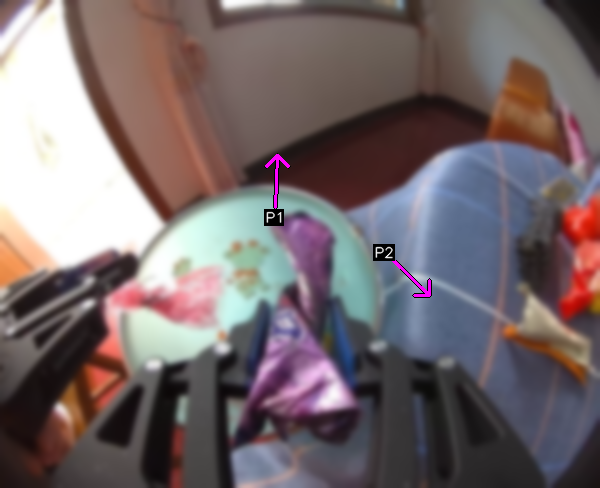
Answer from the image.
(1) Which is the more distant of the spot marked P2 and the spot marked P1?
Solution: the spot marked P1
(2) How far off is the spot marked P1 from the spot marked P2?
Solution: 125.1 cm
